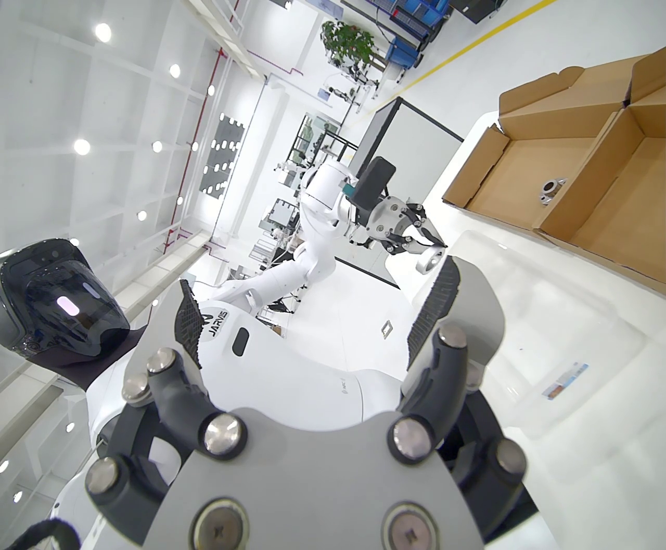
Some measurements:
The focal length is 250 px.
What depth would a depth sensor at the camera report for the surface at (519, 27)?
That's 6.0 feet.
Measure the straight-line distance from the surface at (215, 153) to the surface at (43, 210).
It's about 11.2 feet.
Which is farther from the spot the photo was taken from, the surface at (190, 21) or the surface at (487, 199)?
The surface at (190, 21) is further.
